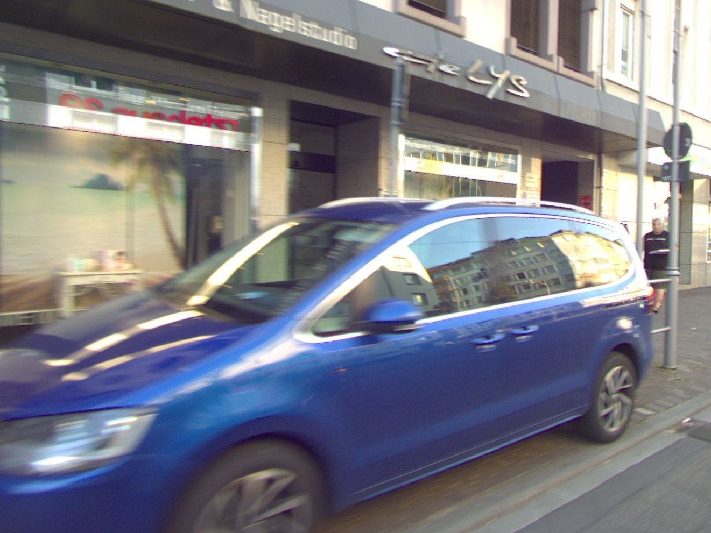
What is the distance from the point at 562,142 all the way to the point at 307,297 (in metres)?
7.93

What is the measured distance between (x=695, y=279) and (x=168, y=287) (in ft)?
50.6

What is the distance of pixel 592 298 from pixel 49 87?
549 centimetres

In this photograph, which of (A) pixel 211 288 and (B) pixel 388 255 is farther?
(A) pixel 211 288

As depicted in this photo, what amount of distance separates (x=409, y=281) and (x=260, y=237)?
1050mm

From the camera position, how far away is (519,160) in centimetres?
955

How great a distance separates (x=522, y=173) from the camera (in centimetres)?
960

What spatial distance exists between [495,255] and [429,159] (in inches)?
246

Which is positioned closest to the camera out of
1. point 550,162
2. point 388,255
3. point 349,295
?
point 388,255

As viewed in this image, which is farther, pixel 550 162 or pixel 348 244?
pixel 550 162

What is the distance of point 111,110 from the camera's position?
6082mm

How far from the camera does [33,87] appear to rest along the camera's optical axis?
18.3 feet

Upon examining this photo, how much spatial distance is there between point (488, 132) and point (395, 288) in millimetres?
6031

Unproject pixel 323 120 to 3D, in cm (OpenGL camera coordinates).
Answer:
(-49, 218, -826)

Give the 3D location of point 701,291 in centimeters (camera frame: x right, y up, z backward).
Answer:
(892, -65, -1318)

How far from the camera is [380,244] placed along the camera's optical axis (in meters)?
2.71

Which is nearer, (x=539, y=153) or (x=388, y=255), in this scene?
(x=388, y=255)

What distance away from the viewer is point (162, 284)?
11.4ft

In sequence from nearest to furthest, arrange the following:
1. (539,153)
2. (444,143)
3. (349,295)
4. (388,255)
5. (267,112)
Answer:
(388,255), (349,295), (267,112), (444,143), (539,153)

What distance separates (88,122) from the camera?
17.9 ft

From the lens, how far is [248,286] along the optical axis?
10.8 ft

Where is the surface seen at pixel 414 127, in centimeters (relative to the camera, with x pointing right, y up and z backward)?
(102, 233, -914)

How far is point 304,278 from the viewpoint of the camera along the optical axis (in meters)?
2.85
